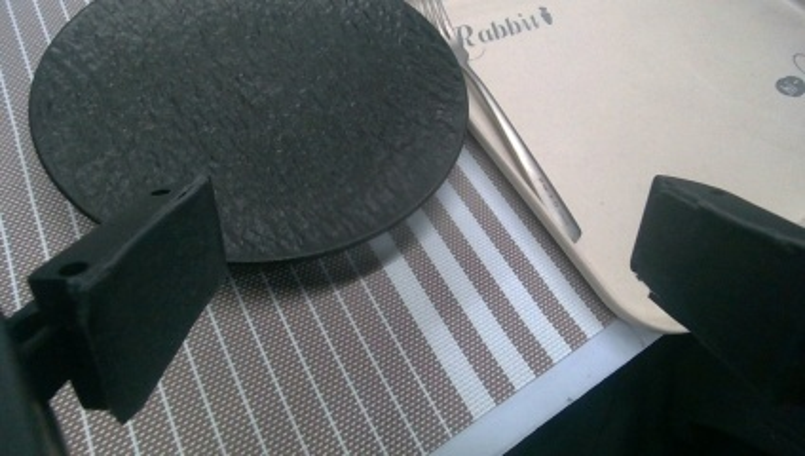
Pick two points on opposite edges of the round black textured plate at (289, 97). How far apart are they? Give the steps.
Actual size ≈ 19.5 cm
Edges: (31, 131), (464, 131)
Size in the image = 464 - 31 = 433 px
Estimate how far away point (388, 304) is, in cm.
18.5
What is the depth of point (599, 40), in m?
0.30
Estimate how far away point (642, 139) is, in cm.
25.7
